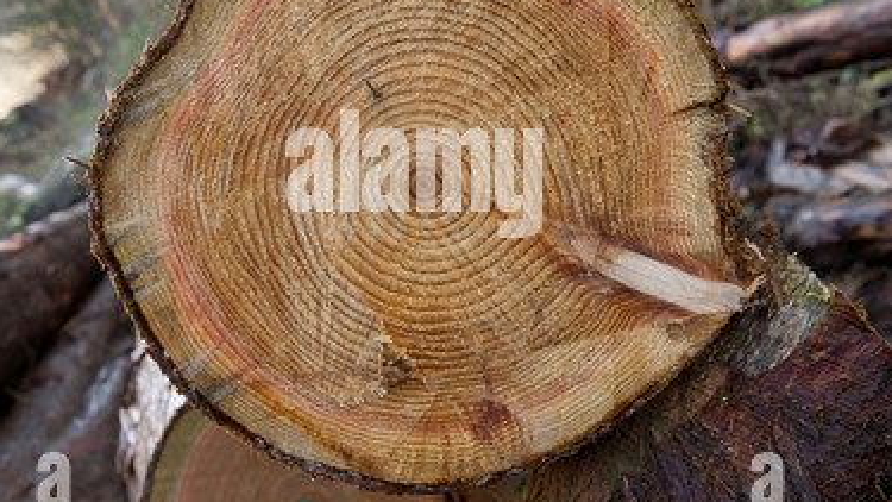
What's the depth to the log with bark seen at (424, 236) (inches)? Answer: Estimated at 20.0 inches.
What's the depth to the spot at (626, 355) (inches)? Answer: Estimated at 20.6 inches.
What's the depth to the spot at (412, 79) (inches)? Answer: Estimated at 19.5 inches.
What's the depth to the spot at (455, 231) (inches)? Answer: Estimated at 20.0 inches.
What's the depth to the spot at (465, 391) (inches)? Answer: Estimated at 20.6 inches.
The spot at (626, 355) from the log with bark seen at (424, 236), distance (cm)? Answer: Best guess: 13.5 centimetres.
